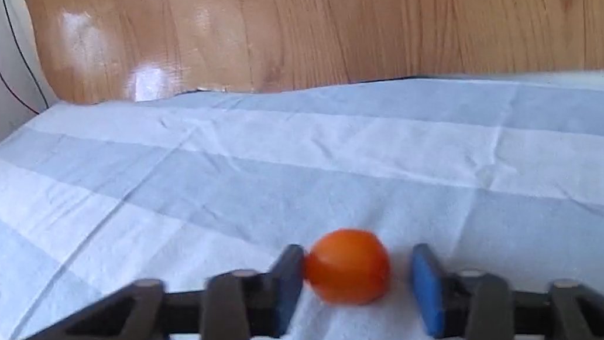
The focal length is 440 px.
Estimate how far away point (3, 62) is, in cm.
53.4
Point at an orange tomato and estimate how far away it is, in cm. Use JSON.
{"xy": [347, 268], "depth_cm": 13.5}
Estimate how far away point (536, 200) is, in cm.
18.4
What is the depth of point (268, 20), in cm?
33.9
